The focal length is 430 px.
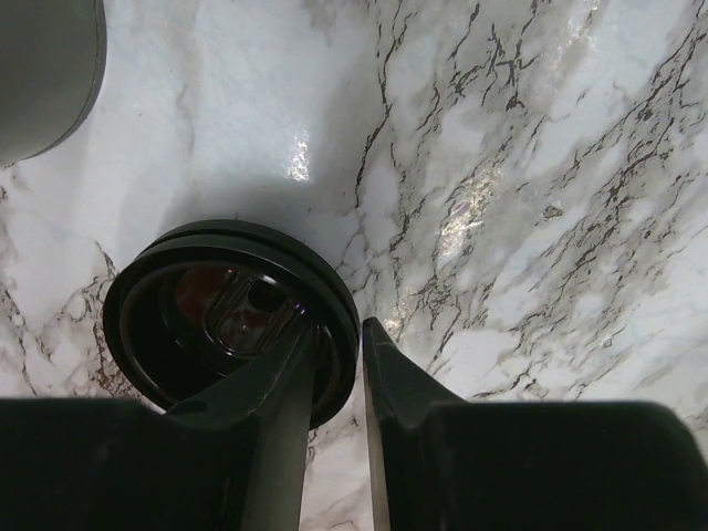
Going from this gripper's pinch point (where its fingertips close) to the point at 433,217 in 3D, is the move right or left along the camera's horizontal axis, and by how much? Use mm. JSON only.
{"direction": "right", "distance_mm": 35}

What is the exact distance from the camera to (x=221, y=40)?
135mm

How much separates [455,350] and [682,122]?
11.7 cm

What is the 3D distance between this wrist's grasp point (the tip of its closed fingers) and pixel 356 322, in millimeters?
18

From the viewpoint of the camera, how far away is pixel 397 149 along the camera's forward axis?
15.0cm

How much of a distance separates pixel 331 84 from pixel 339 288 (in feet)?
0.222

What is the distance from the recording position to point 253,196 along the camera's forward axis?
160mm

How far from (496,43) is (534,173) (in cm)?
4.5

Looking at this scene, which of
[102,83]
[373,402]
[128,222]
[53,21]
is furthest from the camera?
[128,222]

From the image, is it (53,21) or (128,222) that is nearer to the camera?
(53,21)

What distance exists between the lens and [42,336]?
195mm

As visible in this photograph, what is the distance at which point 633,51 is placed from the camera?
133mm

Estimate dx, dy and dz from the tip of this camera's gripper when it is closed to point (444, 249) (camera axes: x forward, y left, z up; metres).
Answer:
(0.019, -0.040, 0.027)

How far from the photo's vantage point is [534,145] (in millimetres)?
148

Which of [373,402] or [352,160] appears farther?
[352,160]

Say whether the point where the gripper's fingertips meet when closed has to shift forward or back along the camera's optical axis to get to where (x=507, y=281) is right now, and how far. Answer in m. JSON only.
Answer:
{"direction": "forward", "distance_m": 0.024}

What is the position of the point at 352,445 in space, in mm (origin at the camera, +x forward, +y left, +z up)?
(223, 2, -90)

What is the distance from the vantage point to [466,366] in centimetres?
19.5

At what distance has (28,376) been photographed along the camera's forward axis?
0.682ft

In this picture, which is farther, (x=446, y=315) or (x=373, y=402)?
(x=446, y=315)

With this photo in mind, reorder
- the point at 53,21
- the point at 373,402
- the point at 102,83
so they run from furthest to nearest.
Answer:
the point at 102,83, the point at 53,21, the point at 373,402

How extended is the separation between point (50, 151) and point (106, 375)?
0.351 ft

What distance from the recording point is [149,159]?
0.507ft

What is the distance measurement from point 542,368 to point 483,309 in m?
0.044

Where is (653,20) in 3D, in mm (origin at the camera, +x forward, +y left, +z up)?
(129, -89, 75)

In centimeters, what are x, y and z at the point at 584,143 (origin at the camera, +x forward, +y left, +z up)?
(14.7, -7.8, 4.4)

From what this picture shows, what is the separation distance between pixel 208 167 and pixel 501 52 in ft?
0.346
